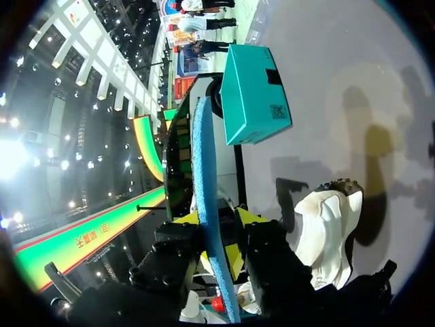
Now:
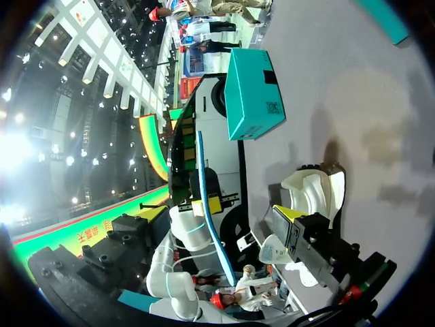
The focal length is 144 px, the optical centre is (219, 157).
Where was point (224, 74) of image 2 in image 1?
[219, 74]
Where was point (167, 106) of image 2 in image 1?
[161, 107]
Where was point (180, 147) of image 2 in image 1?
[175, 148]
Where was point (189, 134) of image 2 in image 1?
[184, 134]
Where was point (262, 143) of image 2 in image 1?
[263, 148]
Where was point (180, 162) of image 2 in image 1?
[175, 163]
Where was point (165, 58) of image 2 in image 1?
[159, 59]
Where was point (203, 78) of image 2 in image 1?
[197, 77]
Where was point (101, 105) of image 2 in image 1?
[95, 107]
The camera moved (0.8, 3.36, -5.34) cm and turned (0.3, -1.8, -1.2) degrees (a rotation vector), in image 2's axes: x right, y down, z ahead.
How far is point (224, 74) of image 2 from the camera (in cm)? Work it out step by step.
Match in image 1: (219, 74)
Lens distortion: too large to triangulate
Depth ≈ 288.1 cm
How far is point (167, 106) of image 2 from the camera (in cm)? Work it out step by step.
Match in image 1: (161, 107)
Lens distortion: too large to triangulate
Depth ≈ 679.5 cm
